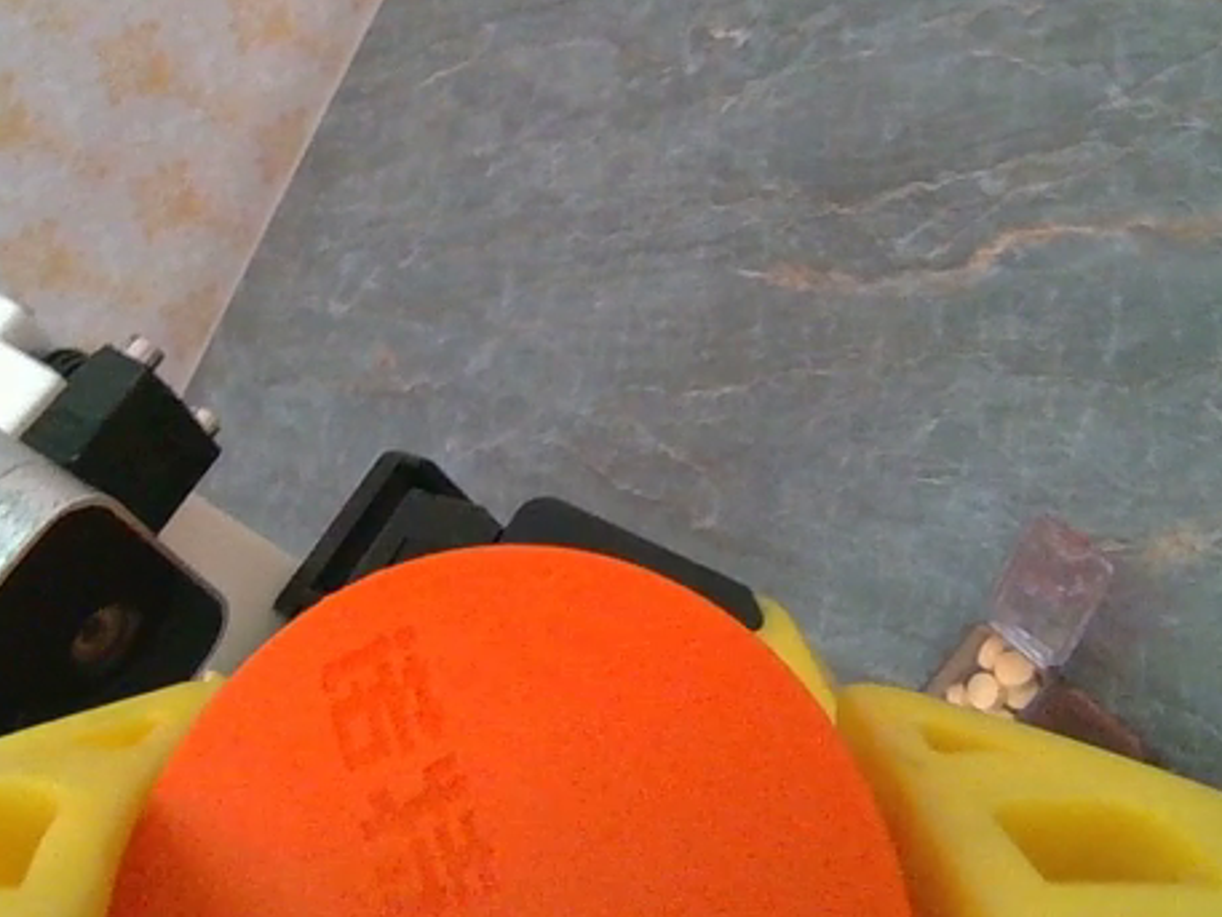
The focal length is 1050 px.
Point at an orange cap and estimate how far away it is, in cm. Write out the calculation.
Pixel: (517, 765)
Endpoints: (167, 768), (857, 768)
Size in the image = 857 - 167 = 690 px
Physical size ~ 4.6 cm
Distance from the camera = focal length * physical size / size in the image = 1050 * 4.6 / 690 = 7.0 cm
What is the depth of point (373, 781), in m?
0.066
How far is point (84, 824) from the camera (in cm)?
6.6
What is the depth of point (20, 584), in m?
0.105
